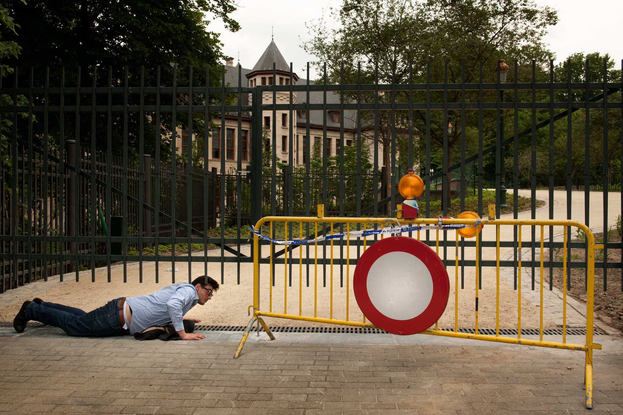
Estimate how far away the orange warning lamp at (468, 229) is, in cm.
438.7
